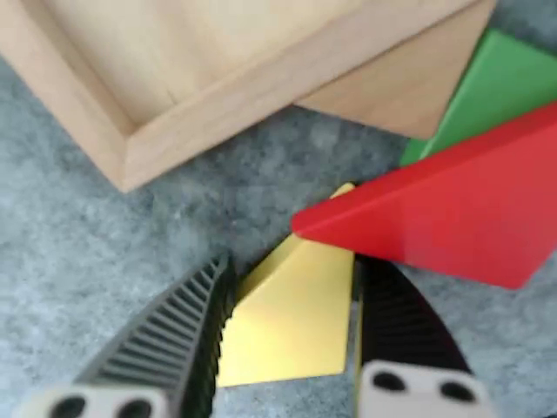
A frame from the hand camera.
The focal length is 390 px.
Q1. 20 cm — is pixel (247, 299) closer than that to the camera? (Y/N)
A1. Y.

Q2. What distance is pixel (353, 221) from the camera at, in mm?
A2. Around 82 mm.

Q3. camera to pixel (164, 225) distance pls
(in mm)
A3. 92 mm.

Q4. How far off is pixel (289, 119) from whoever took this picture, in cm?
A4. 8.1 cm, roughly.

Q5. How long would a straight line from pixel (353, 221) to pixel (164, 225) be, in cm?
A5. It's about 4.3 cm.

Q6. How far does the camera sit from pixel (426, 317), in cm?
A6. Its depth is about 8.9 cm.

